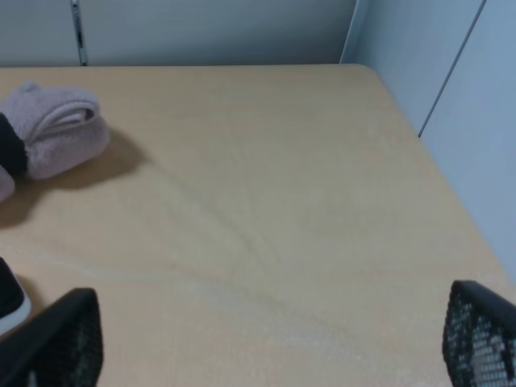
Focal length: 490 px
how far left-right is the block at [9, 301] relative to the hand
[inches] Left: 7 inches
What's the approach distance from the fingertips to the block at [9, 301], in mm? 223 millimeters
